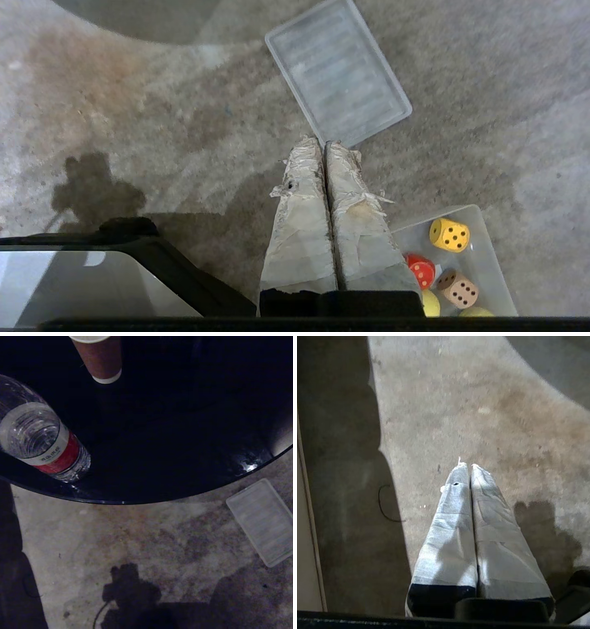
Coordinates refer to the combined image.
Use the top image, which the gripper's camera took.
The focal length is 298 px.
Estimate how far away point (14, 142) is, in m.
0.617
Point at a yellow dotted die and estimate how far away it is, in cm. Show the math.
Pixel: (449, 234)
Edges: (444, 249), (454, 221)
Apparent size = √((454 − 444)² + (249 − 221)²) = 30 px
Actual size ≈ 5.2 cm
Distance = focal length × actual size / apparent size = 298 × 5.2 / 30 = 51.7 cm
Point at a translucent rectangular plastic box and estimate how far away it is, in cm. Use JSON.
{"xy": [488, 259], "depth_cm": 50.7}
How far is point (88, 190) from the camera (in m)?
0.606
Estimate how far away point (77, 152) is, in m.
0.609
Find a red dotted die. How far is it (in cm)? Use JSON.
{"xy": [421, 269], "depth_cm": 51.5}
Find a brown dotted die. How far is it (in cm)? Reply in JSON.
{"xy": [457, 288], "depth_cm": 51.1}
